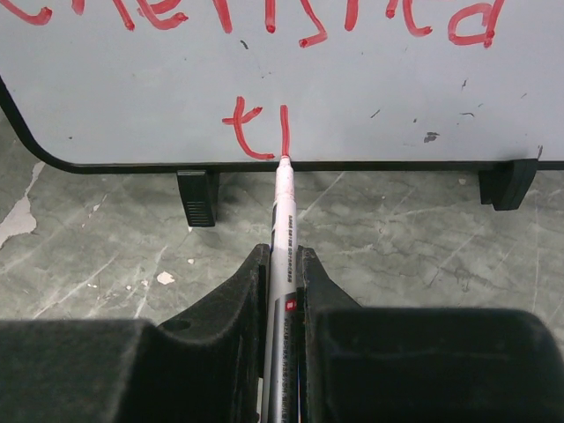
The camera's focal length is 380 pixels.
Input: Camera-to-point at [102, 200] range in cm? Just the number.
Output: 20.4
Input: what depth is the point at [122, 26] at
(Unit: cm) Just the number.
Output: 13.3
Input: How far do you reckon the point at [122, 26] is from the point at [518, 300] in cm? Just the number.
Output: 22.9
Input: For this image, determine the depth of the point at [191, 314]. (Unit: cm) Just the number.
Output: 8.7
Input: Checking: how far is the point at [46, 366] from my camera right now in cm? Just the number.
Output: 3.4
